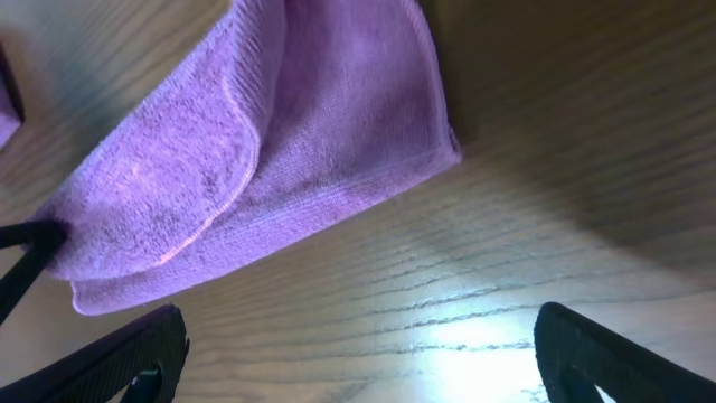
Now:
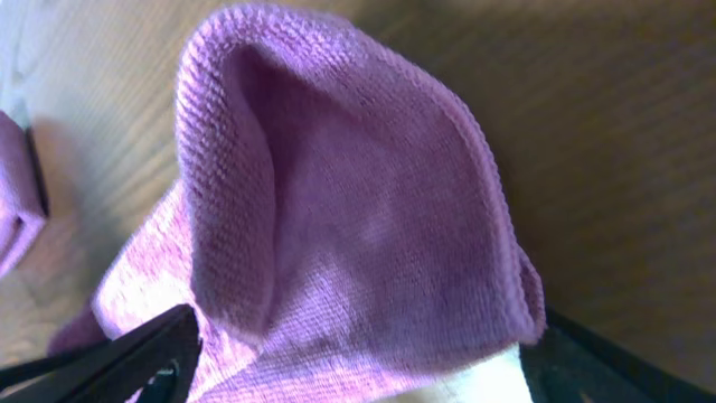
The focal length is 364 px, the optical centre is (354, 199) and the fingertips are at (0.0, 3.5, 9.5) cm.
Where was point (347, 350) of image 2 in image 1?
[326, 182]
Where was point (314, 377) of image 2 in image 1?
[300, 203]
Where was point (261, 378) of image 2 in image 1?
[253, 216]
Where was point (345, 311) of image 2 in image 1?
[322, 160]
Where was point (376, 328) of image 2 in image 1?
[348, 165]
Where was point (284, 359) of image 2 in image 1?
[273, 200]
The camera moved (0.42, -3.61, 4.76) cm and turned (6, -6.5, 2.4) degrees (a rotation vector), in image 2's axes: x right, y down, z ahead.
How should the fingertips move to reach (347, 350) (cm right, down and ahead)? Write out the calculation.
In image 1: (326, 182)
Lens distortion: small
Corrected for the turn = (326, 182) rotated by (-6, 6.5, -2.4) degrees = (367, 220)
Parallax in y = 220 - 350 = -130 px
Pixels from centre = 220 - 199 = 21 px
Depth = (focal length × move down - pixels from centre × move ahead) / parallax = (364 × (-3.61) - 21 × 4.76) / (-130) = (-1314.04 - 99.96) / (-130) = -1414 / (-130) = 10.9 cm
Right of the camera = (x - centre x) × depth / focal length = (347 - 354) × 10.9 / 364 = -0.2 cm
Down from the camera = (y - centre y) × depth / focal length = (350 - 199) × 10.9 / 364 = 4.5 cm
From the fingertips = (right, down, depth) - fingertips = (-0.2, 4.5, 10.9) - (0.0, 3.5, 9.5) = (-0.2, 1.0, 1.4) cm
If I closed now, would that point be between the fingertips? maybe
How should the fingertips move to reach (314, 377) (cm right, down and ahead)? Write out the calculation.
In image 1: (300, 203)
Lens distortion: small
Corrected for the turn = (300, 203) rotated by (-6, 6.5, -2.4) degrees = (342, 242)
Parallax in y = 242 - 377 = -135 px
Pixels from centre = 242 - 199 = 43 px
Depth = (focal length × move down - pixels from centre × move ahead) / parallax = (364 × (-3.61) - 43 × 4.76) / (-135) = (-1314.04 - 204.68) / (-135) = -1518.72 / (-135) = 11.2 cm
Right of the camera = (x - centre x) × depth / focal length = (314 - 354) × 11.2 / 364 = -1.2 cm
Down from the camera = (y - centre y) × depth / focal length = (377 - 199) × 11.2 / 364 = 5.5 cm
From the fingertips = (right, down, depth) - fingertips = (-1.2, 5.5, 11.2) - (0.0, 3.5, 9.5) = (-1.2, 2.0, 1.7) cm
If I closed now, would that point be between the fingertips? no
